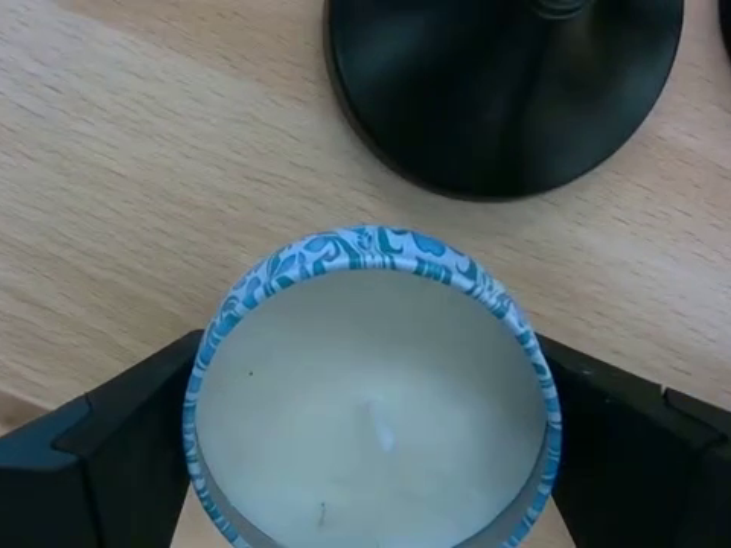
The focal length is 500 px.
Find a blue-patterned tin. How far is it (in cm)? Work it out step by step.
Location: (372, 398)
Edge pixels: (188, 386), (555, 386)
Size in the image = 555 - 188 = 367 px
Real size ≈ 6.0 cm
Distance = focal length × real size / size in the image = 500 × 6.0 / 367 = 8.2 cm
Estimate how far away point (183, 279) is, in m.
0.111
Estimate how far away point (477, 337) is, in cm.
8.0
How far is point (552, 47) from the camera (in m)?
0.089
